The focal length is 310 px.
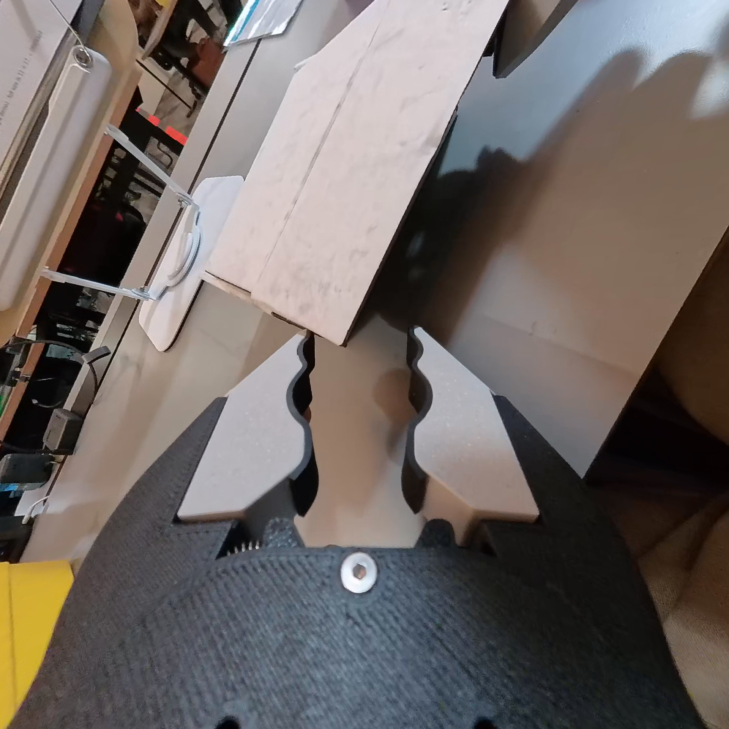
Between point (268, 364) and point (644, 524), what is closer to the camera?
point (268, 364)

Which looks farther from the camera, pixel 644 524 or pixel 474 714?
pixel 644 524

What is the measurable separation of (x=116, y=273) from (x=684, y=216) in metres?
2.481

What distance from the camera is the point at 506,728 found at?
0.037m

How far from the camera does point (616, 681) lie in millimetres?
40

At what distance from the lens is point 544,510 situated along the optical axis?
0.064 m

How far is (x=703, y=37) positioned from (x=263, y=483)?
21.6cm

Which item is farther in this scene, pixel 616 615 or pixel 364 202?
pixel 364 202

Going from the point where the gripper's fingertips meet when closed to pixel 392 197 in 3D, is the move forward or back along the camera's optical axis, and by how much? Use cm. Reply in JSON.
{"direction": "back", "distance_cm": 3.8}

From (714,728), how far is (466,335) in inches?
7.21

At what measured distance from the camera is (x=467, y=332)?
14.1 centimetres

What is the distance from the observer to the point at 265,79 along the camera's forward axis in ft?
1.305

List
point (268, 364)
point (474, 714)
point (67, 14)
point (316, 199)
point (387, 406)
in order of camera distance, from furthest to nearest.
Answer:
point (67, 14), point (387, 406), point (316, 199), point (268, 364), point (474, 714)

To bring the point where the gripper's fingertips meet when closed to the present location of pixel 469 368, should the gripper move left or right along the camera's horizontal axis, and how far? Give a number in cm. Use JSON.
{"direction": "right", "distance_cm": 4.6}

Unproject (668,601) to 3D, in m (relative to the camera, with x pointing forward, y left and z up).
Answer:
(0.145, -0.144, -0.112)

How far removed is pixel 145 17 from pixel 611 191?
4940 millimetres

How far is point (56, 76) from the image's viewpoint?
22.8 centimetres

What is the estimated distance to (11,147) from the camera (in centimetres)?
22.6

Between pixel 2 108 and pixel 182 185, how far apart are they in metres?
0.315

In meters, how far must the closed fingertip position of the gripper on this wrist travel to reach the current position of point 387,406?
0.038

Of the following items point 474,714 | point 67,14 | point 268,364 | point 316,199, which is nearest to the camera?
point 474,714

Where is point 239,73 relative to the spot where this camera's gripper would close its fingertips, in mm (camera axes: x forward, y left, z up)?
(331, 198, 446)

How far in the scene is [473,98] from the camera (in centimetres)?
17.6

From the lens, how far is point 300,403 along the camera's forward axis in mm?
102

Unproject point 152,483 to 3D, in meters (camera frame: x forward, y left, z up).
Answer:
(0.068, 0.047, -0.027)

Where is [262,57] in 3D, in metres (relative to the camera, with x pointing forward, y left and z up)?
(0.432, 0.143, 0.433)

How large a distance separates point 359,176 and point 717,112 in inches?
4.97
